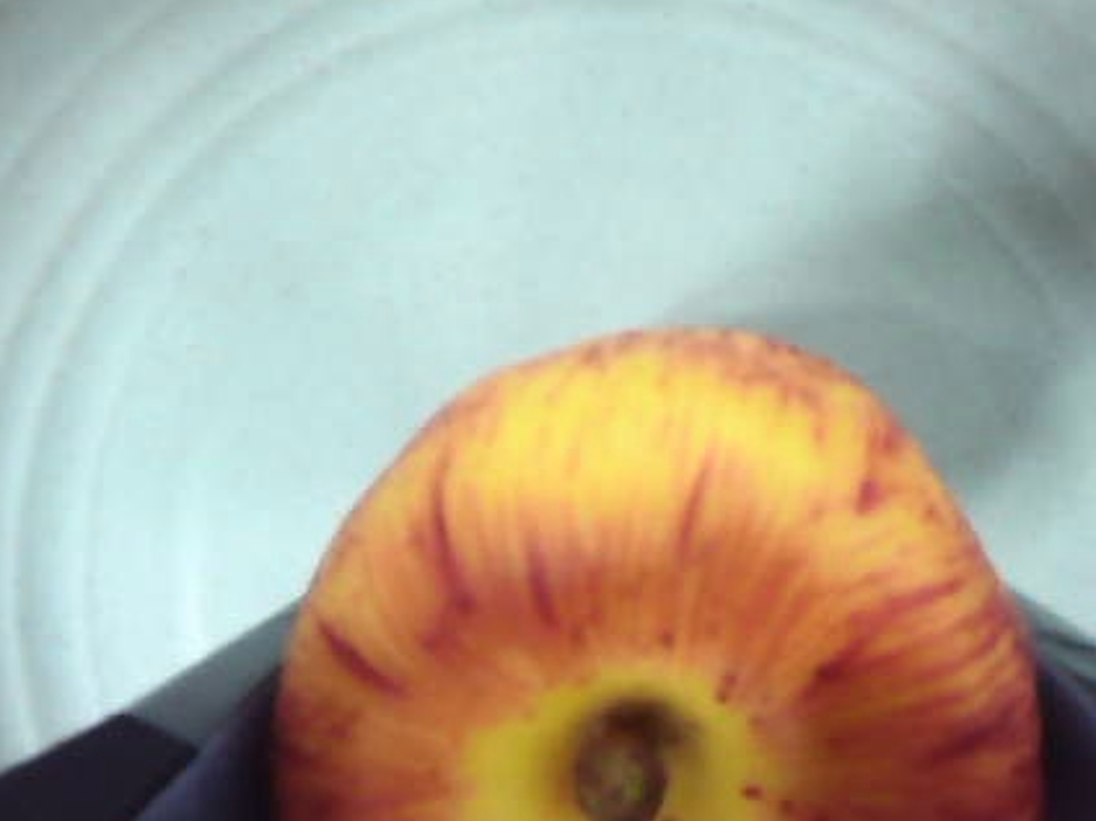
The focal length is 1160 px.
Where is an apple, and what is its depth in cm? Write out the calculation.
Position in the image: (659, 643)
Endpoints: (286, 668), (1032, 668)
Size in pixels = 1032 - 286 = 746 px
Physical size ≈ 6.0 cm
Depth = focal length · physical size / size in pixels = 1160 · 6.0 / 746 = 9.3 cm
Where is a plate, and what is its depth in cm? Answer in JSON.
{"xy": [332, 154], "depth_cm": 15.9}
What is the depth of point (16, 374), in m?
0.159
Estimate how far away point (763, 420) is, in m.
0.091
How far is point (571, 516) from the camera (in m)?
0.087
